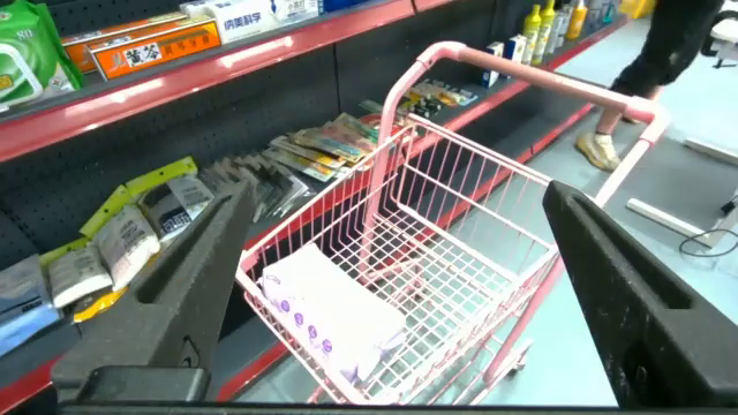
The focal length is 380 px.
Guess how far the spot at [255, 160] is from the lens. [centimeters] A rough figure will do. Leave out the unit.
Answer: 104
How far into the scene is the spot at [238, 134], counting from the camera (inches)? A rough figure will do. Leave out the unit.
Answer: 41
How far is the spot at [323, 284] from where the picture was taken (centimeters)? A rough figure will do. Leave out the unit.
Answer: 57
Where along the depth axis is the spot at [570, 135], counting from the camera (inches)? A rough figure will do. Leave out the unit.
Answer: 81
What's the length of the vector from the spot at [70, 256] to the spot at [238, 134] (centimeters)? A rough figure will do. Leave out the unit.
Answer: 48
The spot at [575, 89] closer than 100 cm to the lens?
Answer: yep
